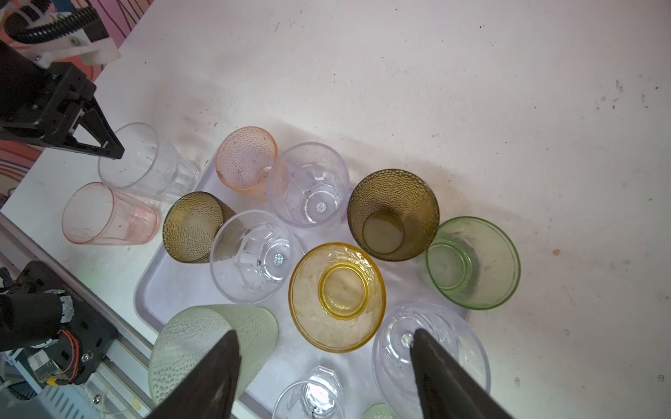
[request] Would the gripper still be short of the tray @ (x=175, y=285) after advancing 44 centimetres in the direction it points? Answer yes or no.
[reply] No.
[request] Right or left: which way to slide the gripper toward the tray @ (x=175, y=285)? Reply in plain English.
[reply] To center on the tray @ (x=175, y=285), the arm must translate left.
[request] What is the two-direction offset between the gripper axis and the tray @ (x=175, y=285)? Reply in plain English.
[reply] To center the tray @ (x=175, y=285) on the tool axis, the gripper moves 19.7 centimetres to the left and 14.7 centimetres down.
